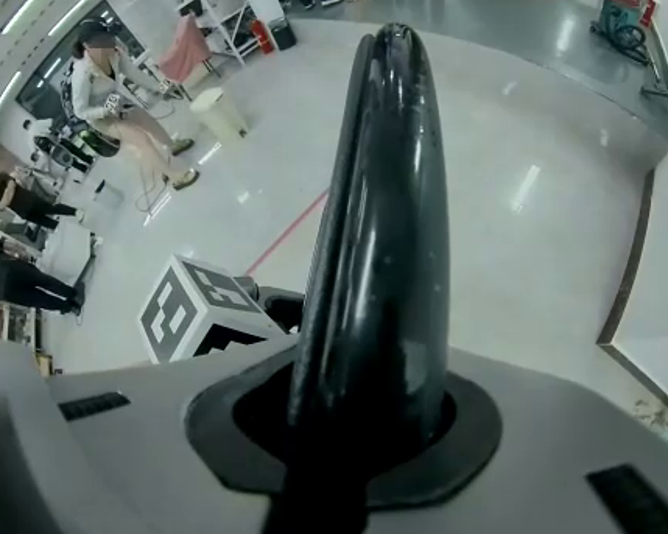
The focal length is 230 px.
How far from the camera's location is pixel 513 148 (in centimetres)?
93.7

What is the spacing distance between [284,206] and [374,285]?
4.251 ft

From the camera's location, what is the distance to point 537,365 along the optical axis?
73.1 cm

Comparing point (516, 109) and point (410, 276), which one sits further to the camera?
point (516, 109)

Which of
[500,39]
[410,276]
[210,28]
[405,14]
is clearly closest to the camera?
[410,276]

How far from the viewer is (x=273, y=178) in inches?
53.90

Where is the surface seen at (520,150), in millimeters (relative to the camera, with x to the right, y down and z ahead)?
(989, -574, 920)

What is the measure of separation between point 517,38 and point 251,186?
202.0 cm

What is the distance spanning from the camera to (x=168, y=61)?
70.09 inches

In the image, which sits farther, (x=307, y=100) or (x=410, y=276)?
(x=307, y=100)

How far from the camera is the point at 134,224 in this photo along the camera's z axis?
69.73 inches

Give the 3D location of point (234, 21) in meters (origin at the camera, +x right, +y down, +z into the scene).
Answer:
(-1.255, -2.762, 1.719)

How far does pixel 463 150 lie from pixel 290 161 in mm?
1029

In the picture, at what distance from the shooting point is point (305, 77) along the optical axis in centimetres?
162.4

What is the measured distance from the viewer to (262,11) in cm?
162.0

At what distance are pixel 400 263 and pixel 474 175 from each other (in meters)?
1.22

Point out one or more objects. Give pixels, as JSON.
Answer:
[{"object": "backrest", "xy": [383, 212]}]

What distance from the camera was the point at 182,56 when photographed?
1.82 m
